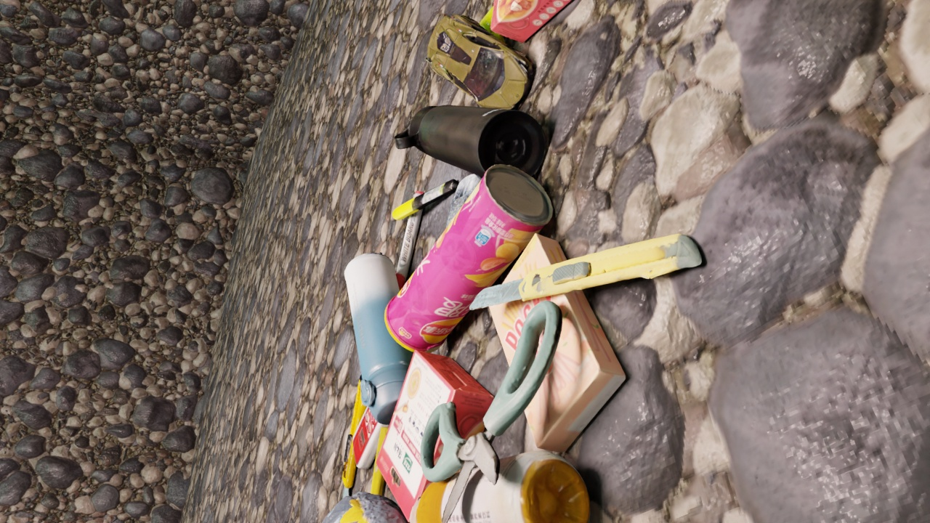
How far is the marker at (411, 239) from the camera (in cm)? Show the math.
Edges: (414, 193), (403, 285)
Physical size across the line of sight ≈ 11.9 cm
Size in pixels = √((414 - 403)² + (285 - 193)²) = 93 px
Focal length ≈ 670 px
Distance = focal length × physical size / size in pixels = 670 × 11.9 / 93 = 85.7 cm
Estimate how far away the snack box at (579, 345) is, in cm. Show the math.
Edges: (535, 234), (563, 452)
Physical size across the line of sight ≈ 16.8 cm
Size in pixels = √((563 - 535)² + (452 - 234)²) = 220 px
Distance = focal length × physical size / size in pixels = 670 × 16.8 / 220 = 51.2 cm
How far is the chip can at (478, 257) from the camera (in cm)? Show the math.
Edges: (533, 178), (392, 337)
Physical size across the line of sight ≈ 20.2 cm
Size in pixels = √((533 - 392)² + (337 - 178)²) = 213 px
Distance = focal length × physical size / size in pixels = 670 × 20.2 / 213 = 63.5 cm
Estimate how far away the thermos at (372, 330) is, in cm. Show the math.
Edges: (364, 254), (387, 424)
Physical size across the line of sight ≈ 19.8 cm
Size in pixels = √((387 - 364)² + (424 - 254)²) = 172 px
Distance = focal length × physical size / size in pixels = 670 × 19.8 / 172 = 77.1 cm
